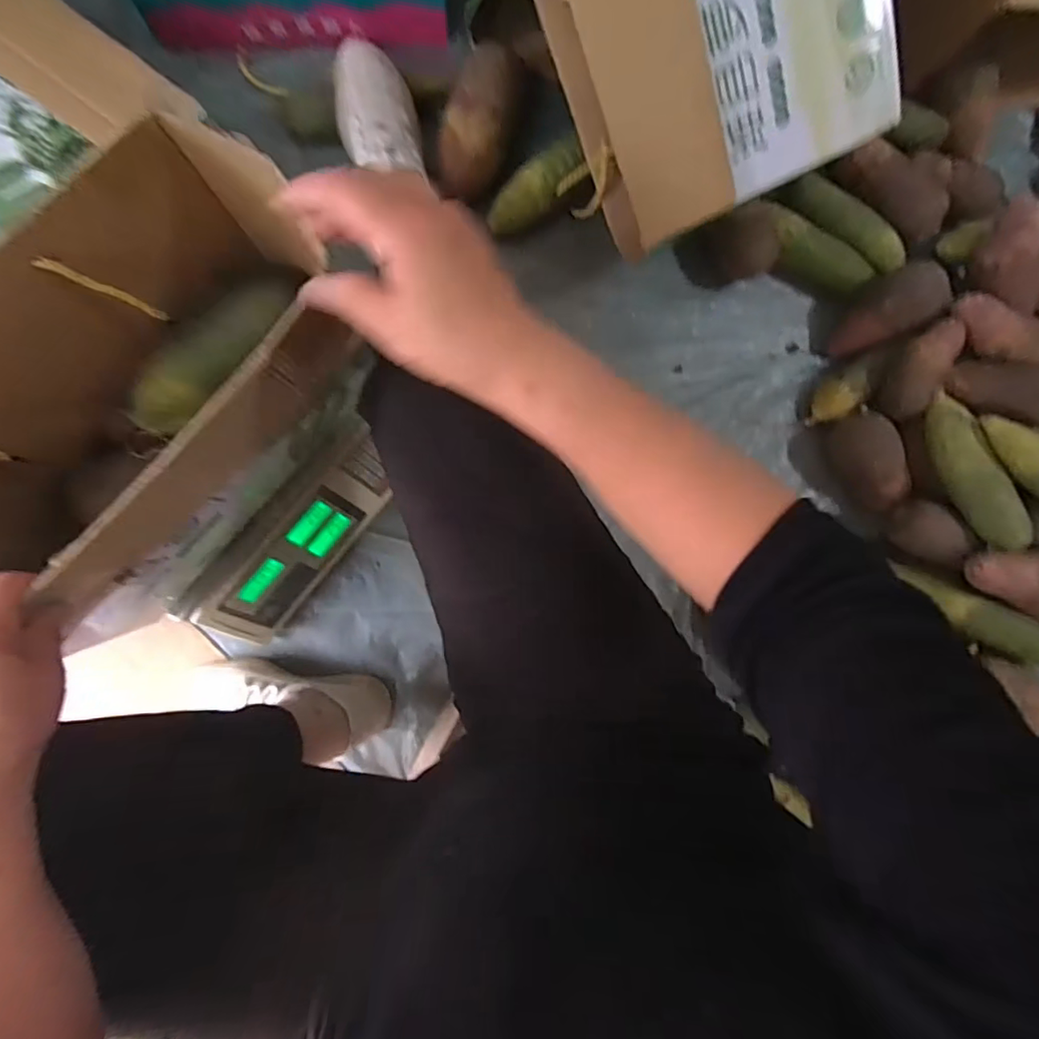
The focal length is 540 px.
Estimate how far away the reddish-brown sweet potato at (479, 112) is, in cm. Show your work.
Endpoints: (497, 43), (459, 200)
Physical size ~ 18.8 cm
Size in the image = sqrt((497 - 459)**2 + (200 - 43)**2) = 162 px
Distance = focal length * physical size / size in the image = 540 * 18.8 / 162 = 62.7 cm
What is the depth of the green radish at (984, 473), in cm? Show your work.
Endpoints: (934, 396), (1021, 551)
Physical size ~ 21.6 cm
Size in the image = sqrt((1021 - 934)**2 + (551 - 396)**2) = 178 px
Distance = focal length * physical size / size in the image = 540 * 21.6 / 178 = 65.5 cm
